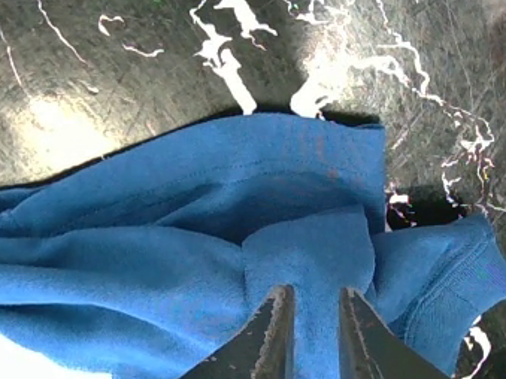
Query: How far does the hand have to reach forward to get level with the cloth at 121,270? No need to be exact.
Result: Roughly 4 cm.
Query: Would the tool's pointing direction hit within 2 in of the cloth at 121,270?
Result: No.
